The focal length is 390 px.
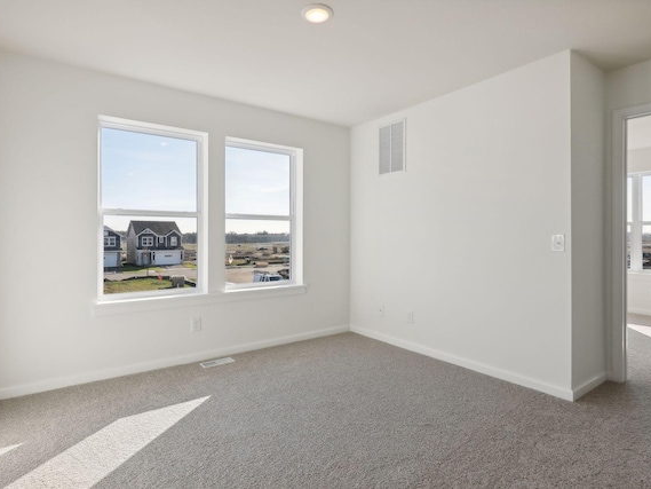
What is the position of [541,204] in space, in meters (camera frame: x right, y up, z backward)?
(1.67, 0.31, -3.05)

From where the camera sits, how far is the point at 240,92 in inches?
143

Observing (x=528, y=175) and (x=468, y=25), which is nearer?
(x=468, y=25)

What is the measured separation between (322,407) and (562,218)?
2.23 meters

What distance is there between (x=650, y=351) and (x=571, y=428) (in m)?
2.42

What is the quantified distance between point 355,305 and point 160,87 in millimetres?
3161

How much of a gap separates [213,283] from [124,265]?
811 mm

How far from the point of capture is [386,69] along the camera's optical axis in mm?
3143

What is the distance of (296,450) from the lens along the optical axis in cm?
220

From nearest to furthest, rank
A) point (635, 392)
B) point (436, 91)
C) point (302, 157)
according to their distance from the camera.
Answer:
point (635, 392)
point (436, 91)
point (302, 157)

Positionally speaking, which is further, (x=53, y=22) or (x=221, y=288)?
(x=221, y=288)

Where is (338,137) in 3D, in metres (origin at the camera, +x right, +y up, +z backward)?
(0.15, 1.30, -4.75)

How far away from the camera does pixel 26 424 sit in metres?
2.43

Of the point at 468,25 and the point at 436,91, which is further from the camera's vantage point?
the point at 436,91

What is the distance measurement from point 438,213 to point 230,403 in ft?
8.27

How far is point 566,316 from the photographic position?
2.92 meters

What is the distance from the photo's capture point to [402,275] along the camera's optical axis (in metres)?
4.22

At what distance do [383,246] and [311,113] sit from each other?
1679 millimetres

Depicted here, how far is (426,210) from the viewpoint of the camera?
12.9 feet

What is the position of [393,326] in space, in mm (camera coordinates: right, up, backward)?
(743, -911, -4321)

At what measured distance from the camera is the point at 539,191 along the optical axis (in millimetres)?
3057

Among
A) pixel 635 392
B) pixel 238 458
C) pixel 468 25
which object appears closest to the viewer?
pixel 238 458

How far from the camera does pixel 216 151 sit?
3806 mm
